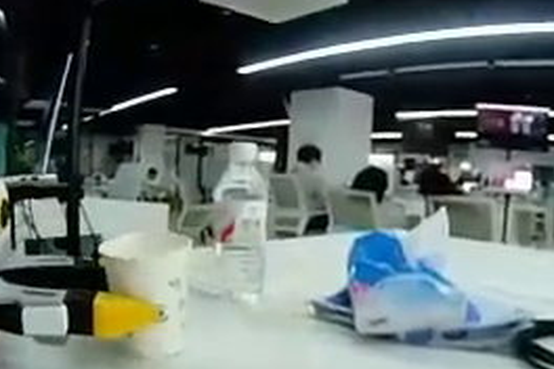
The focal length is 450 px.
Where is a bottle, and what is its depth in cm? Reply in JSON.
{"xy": [242, 189], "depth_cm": 50.3}
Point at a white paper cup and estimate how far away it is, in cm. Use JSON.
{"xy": [145, 263], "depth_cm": 31.0}
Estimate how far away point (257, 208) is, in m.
0.51
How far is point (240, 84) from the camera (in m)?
5.07
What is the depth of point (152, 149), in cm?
504.3
